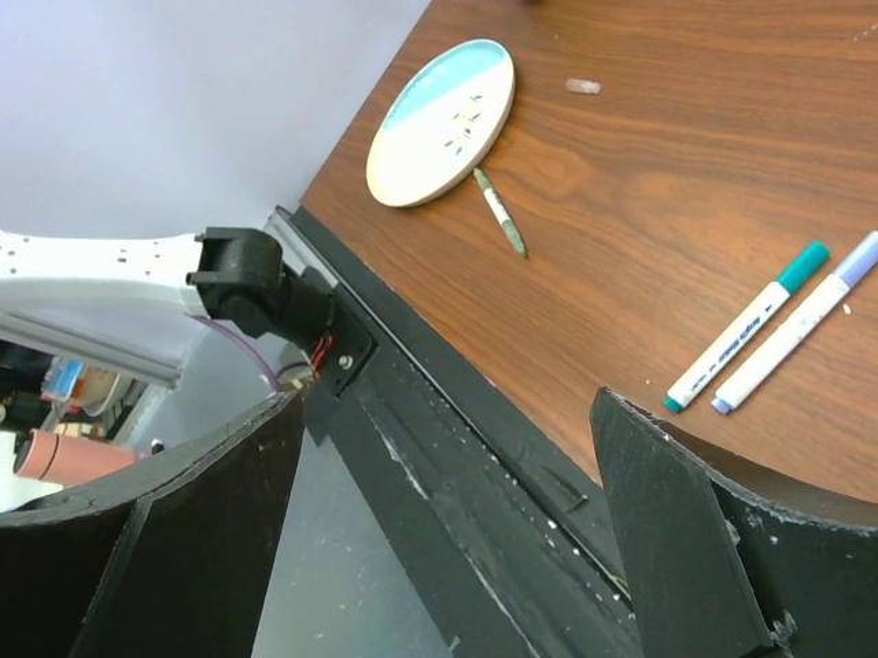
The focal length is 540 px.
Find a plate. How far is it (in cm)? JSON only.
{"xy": [436, 130], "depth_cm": 58.9}
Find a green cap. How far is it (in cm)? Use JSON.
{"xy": [815, 254], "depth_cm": 29.5}
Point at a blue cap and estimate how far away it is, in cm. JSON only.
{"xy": [845, 273], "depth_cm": 28.0}
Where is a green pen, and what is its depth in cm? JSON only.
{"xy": [495, 204], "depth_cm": 48.1}
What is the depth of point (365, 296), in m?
0.58
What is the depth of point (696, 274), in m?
0.34
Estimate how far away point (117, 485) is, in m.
0.08
